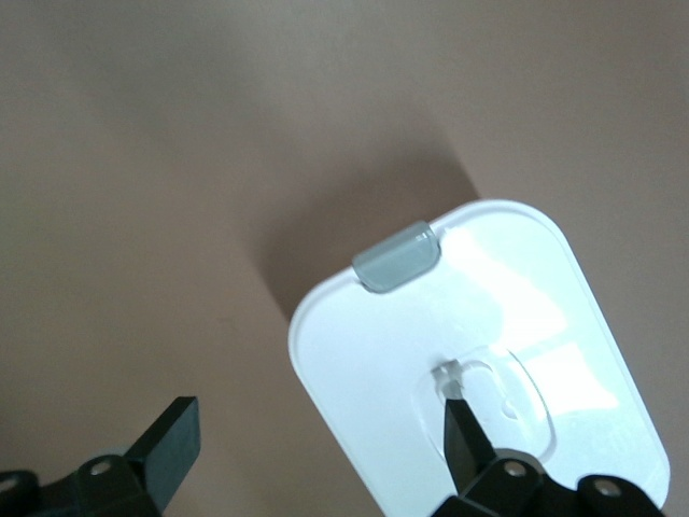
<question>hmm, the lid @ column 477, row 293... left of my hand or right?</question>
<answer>Right</answer>
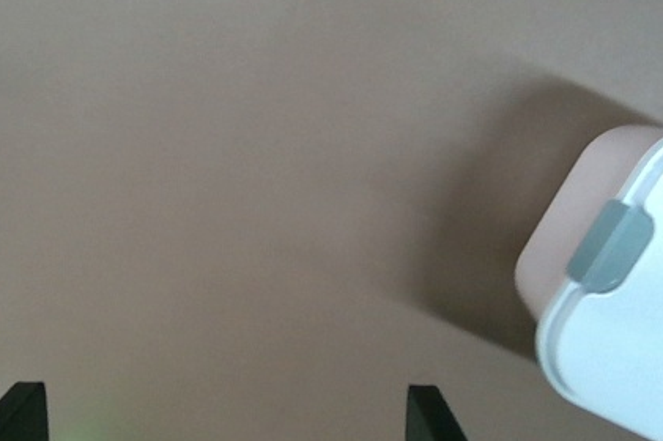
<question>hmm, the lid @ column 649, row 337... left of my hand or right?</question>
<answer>Right</answer>
